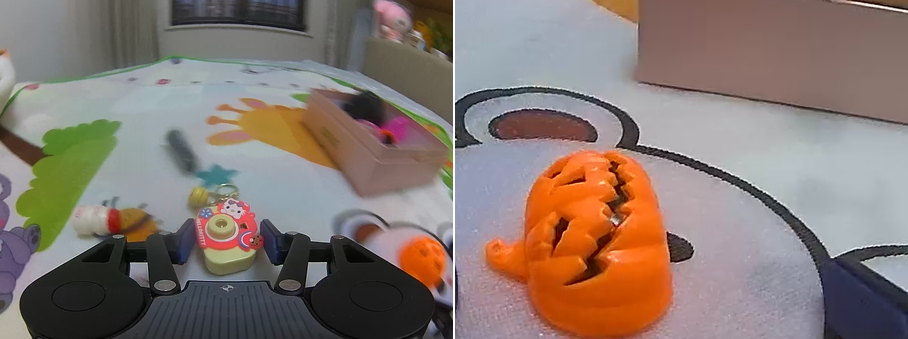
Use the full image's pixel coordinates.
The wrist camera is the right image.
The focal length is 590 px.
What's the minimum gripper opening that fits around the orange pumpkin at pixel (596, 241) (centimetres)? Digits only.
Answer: 4.9
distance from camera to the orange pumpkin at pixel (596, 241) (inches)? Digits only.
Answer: 5.5
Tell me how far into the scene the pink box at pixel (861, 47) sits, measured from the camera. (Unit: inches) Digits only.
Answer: 8.7
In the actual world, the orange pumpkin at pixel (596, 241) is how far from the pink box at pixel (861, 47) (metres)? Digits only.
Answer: 0.139
